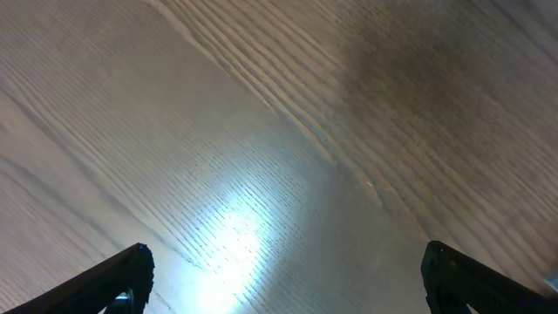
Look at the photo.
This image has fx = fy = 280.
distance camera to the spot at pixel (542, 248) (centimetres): 26.3
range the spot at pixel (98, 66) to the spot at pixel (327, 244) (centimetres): 31.4
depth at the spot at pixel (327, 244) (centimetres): 29.1
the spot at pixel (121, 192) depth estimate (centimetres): 32.0
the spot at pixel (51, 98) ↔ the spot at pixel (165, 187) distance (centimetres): 17.0
